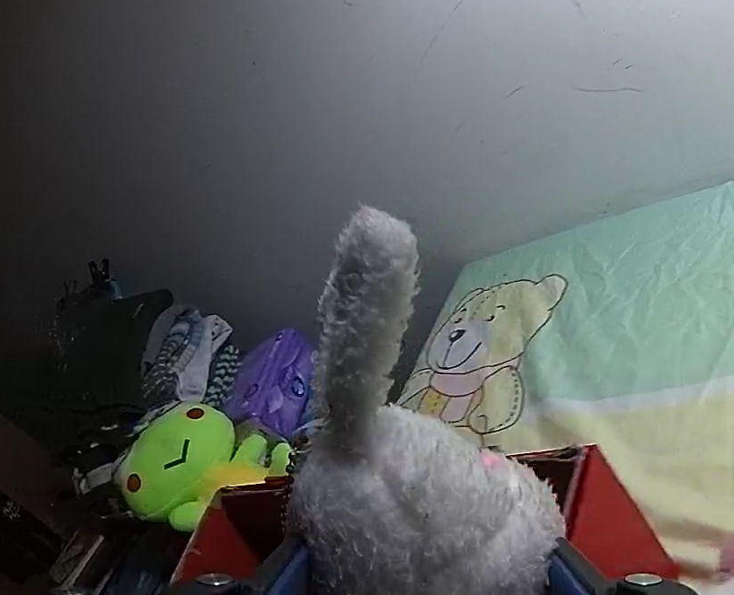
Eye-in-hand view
1. I'm checking: pixel column 528, row 499 further than 18 centimetres from the camera? Yes or no?
No
2. From where this photo was taken, how far away is pixel column 632, row 487?
Roughly 38.5 centimetres.
3. What's the distance between pixel column 437, row 509 and pixel column 528, row 499?
That's roughly 2.1 centimetres.
4. How far does the camera sit from pixel column 441, row 503?
About 12.0 centimetres from the camera.
